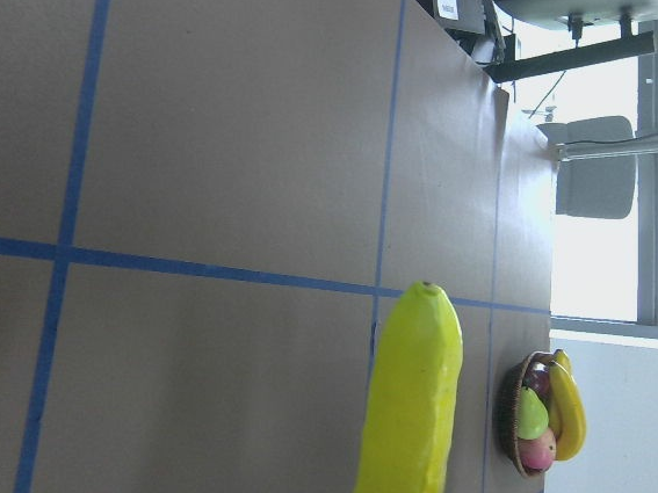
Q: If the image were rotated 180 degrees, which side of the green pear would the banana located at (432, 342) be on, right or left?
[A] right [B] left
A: A
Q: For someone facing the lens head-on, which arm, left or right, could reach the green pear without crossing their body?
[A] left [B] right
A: A
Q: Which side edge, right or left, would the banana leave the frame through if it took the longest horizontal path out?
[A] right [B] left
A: B
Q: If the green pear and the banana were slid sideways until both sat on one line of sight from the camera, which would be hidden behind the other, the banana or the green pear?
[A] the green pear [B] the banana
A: A
